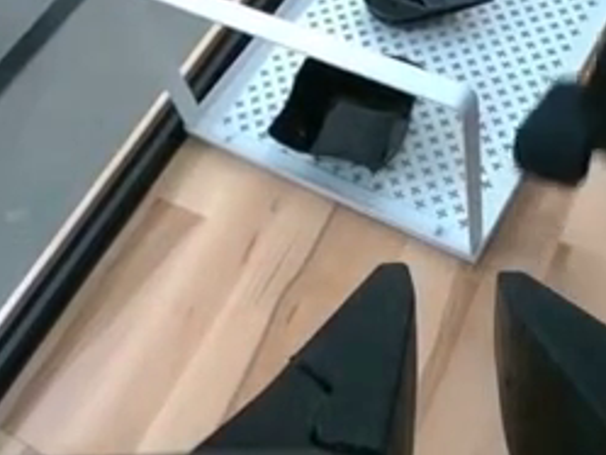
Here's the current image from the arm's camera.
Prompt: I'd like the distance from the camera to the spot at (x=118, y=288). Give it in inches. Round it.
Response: 21

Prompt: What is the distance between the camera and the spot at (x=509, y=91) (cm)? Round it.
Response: 53

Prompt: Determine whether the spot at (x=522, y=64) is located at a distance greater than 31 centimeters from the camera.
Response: Yes

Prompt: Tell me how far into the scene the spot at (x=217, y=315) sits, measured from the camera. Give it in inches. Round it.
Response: 20

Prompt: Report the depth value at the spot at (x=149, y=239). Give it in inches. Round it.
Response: 21

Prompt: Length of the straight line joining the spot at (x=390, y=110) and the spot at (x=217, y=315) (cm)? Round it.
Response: 18

